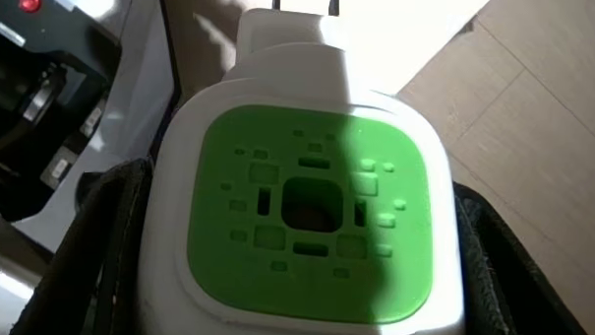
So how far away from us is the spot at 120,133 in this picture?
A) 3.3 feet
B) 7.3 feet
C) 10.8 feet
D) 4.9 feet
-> A
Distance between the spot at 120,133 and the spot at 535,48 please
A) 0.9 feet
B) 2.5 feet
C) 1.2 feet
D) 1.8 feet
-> B
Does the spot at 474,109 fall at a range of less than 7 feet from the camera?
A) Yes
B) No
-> A
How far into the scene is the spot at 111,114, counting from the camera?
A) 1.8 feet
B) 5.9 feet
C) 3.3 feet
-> C
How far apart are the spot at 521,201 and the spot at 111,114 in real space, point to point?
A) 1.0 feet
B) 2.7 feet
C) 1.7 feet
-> B
